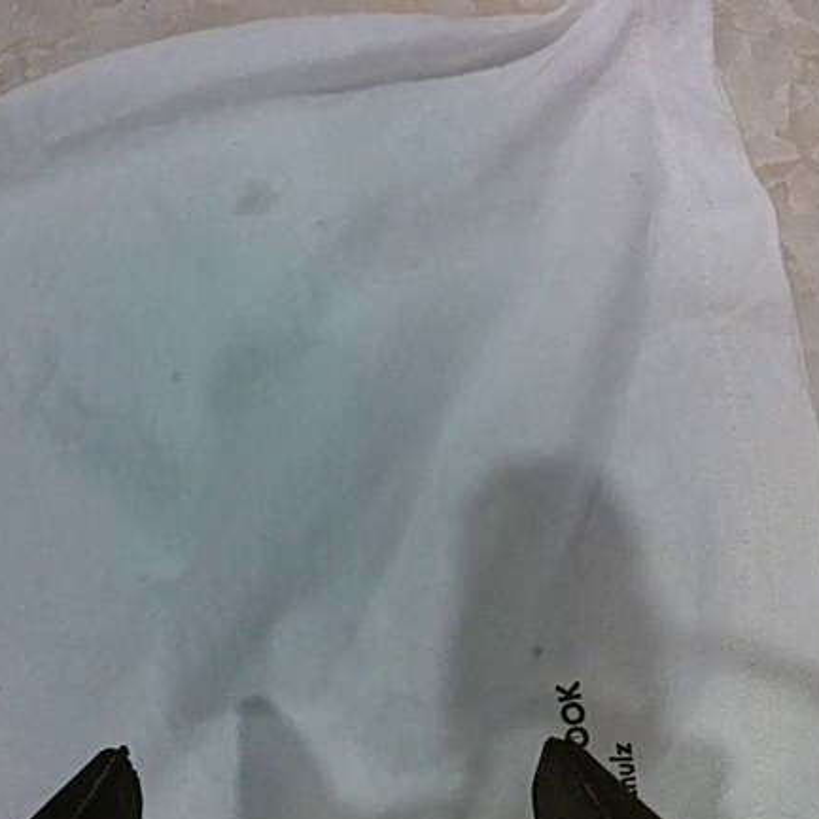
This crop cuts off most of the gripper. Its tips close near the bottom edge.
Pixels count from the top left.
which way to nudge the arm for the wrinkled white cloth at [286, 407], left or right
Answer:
Left for the wrinkled white cloth at [286, 407].
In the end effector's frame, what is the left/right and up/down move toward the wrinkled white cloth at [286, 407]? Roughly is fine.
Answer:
It's 0.01 metres left and 0.03 metres up in the gripper's frame.
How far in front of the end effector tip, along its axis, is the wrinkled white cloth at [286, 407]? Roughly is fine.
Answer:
About 0.08 metres, forward only.
